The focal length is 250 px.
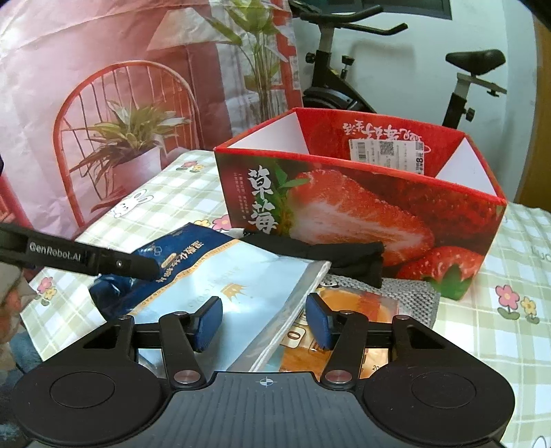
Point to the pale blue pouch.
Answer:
[220,293]

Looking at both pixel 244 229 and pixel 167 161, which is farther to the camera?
pixel 167 161

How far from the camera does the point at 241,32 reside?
63.4cm

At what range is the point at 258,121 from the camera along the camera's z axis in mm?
857

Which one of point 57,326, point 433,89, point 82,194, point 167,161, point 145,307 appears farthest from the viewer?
point 433,89

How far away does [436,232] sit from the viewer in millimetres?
195

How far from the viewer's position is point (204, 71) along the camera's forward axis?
0.62m

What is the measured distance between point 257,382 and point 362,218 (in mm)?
209

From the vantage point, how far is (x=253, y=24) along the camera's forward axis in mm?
648

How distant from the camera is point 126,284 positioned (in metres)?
0.19

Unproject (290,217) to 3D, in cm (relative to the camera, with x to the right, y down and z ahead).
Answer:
(3.0, -2.6, 28.1)

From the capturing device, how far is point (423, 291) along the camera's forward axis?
197 millimetres

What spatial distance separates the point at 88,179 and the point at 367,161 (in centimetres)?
60.8

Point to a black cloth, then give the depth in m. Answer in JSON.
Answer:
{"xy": [331, 253], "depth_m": 0.253}

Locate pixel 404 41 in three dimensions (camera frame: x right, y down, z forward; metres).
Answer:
(0.663, -0.936, 0.789)

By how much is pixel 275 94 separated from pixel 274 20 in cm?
31.1

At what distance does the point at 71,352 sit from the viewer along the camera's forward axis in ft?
0.18

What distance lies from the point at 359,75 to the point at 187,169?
3.492ft

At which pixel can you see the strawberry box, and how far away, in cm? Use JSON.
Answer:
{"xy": [362, 207], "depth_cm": 22.5}

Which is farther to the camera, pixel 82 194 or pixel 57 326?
pixel 82 194

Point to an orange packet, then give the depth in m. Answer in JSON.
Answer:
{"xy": [357, 299], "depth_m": 0.185}
